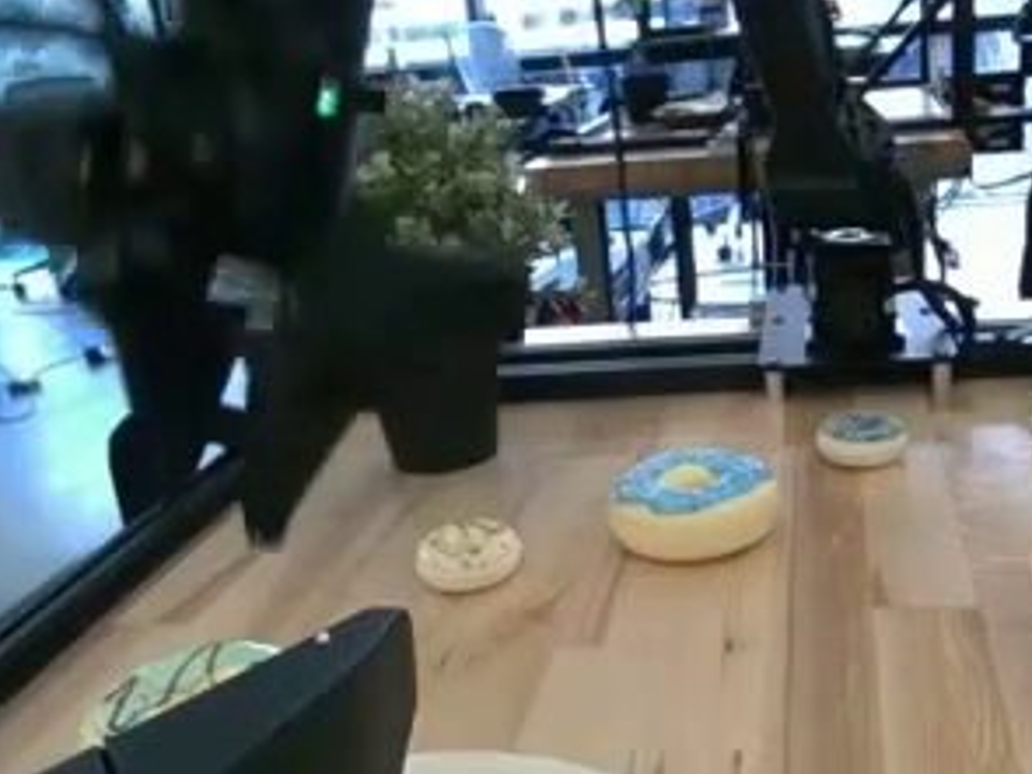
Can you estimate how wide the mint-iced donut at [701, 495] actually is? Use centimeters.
7.8 cm
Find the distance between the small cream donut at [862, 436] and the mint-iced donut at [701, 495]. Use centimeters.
13.2 cm
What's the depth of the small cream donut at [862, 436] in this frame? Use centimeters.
62.4 cm
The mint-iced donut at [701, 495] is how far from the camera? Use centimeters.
53.3 cm
